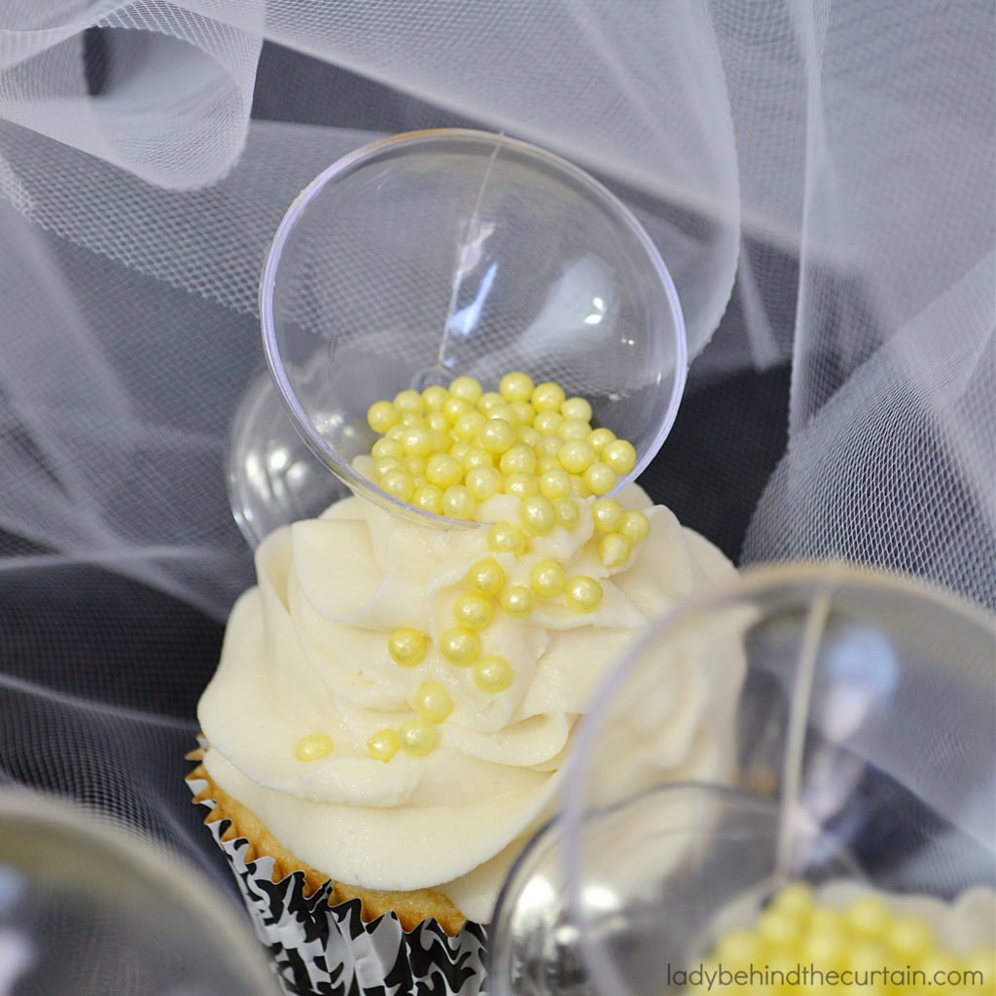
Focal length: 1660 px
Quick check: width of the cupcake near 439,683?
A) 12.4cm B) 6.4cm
B
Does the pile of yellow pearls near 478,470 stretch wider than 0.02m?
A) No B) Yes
B
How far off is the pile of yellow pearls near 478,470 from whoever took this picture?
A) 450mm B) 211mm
B
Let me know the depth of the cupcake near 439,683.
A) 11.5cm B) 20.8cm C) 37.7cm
B
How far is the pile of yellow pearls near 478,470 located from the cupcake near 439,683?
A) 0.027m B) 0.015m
A
